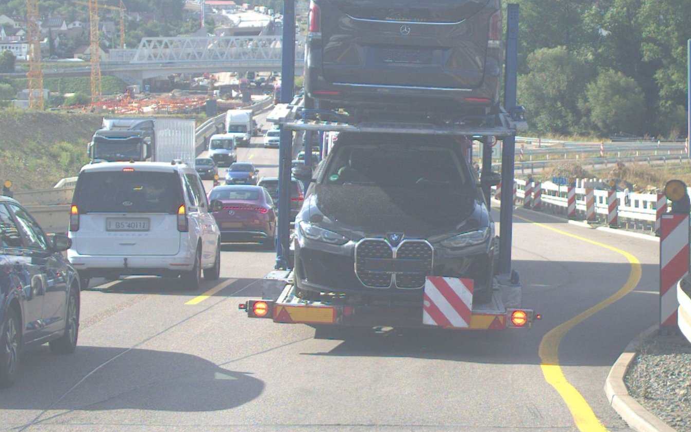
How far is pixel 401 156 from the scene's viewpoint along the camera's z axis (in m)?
17.3

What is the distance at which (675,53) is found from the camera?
628 inches

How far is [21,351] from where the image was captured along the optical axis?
12.7m

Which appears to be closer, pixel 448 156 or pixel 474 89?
pixel 474 89

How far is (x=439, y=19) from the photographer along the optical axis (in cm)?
1586

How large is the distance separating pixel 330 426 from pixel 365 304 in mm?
5630

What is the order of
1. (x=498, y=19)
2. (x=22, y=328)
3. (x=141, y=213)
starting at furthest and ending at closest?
(x=141, y=213)
(x=498, y=19)
(x=22, y=328)

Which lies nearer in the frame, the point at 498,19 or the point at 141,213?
the point at 498,19

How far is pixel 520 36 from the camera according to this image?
16.0 meters

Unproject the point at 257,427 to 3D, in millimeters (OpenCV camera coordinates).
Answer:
(-567, 1353, 11400)

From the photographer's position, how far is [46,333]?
13.9 m

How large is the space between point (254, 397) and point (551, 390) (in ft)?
7.59

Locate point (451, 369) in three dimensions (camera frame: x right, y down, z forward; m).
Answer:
(0.89, 1.29, 14.92)

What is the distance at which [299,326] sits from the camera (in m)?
15.5

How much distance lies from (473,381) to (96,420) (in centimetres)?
361

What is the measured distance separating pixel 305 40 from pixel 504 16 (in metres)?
3.58

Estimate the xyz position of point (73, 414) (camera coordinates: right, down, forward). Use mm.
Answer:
(-1823, 1323, 11890)

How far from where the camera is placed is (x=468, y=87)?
15.9 m

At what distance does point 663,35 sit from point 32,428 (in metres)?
7.36

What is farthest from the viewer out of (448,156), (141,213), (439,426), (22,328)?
(141,213)

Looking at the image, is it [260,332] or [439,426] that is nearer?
[439,426]

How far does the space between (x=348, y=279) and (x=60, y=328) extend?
8.97ft

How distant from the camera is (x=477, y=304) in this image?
15.3m
